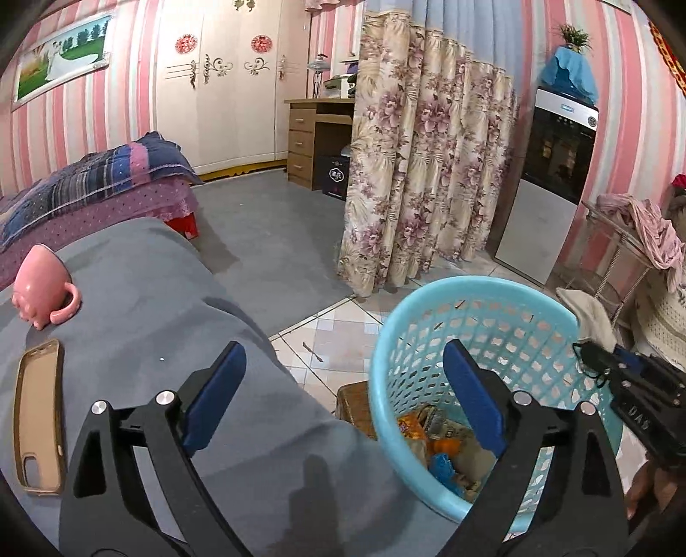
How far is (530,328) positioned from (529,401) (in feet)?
0.82

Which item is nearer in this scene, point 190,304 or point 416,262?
point 190,304

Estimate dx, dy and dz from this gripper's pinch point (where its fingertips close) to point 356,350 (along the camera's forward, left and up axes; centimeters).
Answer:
(68.1, -4.3, -21.0)

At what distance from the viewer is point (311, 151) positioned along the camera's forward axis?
1.89 metres

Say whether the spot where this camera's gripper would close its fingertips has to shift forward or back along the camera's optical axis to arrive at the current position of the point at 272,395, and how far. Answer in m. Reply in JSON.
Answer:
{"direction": "forward", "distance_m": 0.023}

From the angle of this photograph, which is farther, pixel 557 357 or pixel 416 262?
pixel 416 262

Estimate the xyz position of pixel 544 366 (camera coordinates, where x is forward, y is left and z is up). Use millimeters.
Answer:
(234, -242, -112)

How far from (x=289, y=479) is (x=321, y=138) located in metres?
2.06

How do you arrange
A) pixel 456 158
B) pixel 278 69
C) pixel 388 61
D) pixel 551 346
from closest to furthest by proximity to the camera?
pixel 551 346 < pixel 388 61 < pixel 456 158 < pixel 278 69

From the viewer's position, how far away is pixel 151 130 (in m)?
1.96

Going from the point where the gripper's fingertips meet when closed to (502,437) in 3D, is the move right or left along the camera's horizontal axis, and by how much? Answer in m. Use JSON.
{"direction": "right", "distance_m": 0.046}

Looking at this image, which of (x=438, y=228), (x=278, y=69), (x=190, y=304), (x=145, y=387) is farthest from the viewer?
(x=278, y=69)

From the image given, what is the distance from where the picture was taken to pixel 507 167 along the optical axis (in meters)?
1.33

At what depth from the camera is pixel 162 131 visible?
5.442ft

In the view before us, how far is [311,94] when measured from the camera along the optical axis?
7.766ft

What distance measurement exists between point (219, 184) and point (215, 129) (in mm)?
553

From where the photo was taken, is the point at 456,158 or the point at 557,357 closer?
the point at 557,357

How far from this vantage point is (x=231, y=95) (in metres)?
1.91

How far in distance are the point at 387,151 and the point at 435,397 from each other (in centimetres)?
58.1

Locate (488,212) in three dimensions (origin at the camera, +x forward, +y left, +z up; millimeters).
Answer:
(1091, -688, 284)

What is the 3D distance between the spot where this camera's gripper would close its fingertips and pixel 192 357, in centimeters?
11.7

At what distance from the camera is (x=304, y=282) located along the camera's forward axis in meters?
1.07

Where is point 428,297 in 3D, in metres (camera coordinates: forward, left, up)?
(0.239, -0.080, -0.023)

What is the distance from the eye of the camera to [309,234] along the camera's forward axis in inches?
55.98

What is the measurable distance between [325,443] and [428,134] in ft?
2.60

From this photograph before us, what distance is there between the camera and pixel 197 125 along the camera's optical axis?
186.0 cm

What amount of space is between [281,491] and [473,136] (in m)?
1.12
